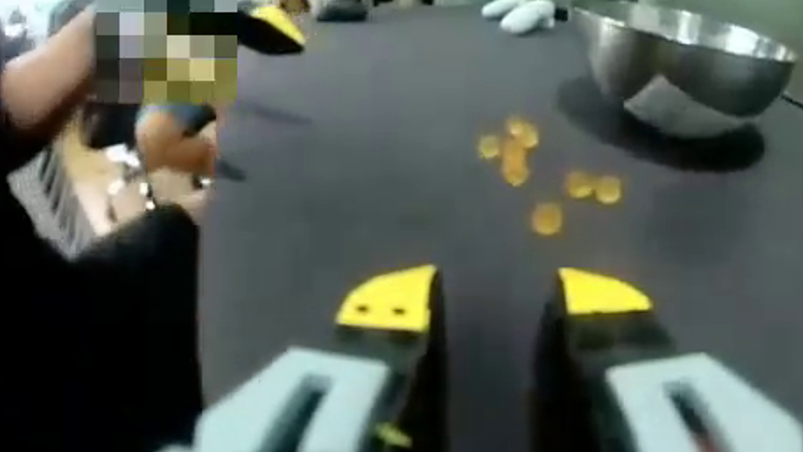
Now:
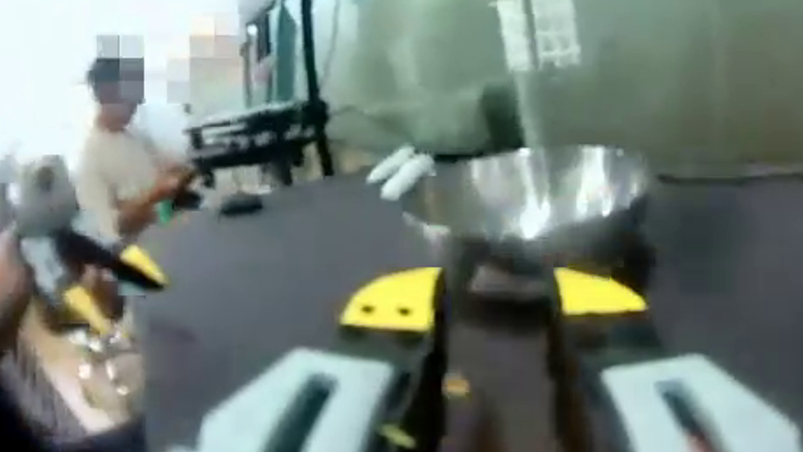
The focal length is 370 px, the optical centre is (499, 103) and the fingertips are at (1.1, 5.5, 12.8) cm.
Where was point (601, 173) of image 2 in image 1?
[742, 49]
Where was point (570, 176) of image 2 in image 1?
[713, 43]
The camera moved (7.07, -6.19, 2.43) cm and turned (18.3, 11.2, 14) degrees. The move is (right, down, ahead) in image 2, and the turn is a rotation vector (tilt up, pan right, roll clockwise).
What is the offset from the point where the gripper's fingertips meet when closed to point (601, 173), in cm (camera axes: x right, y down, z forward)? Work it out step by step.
Same point in image 1: (742, 49)
Lens distortion: too large to triangulate
Depth ≈ 32.8 cm
Right of the camera ≈ 9.4 cm
Down from the camera ≈ 6.5 cm
From the fingertips = (right, down, depth) − fingertips = (9.4, 6.5, 32.8) − (1.1, 5.5, 12.8) = (8.3, 1.0, 20.0) cm
Would the fingertips close on that exact spot? no
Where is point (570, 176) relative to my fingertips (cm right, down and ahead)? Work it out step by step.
Same point in image 1: (713, 43)
Lens distortion: too large to triangulate
Depth ≈ 34.7 cm
Right of the camera ≈ 6.8 cm
Down from the camera ≈ 7.1 cm
From the fingertips = (right, down, depth) − fingertips = (6.8, 7.1, 34.7) − (1.1, 5.5, 12.8) = (5.7, 1.6, 21.9) cm
Would the fingertips close on that exact spot? no
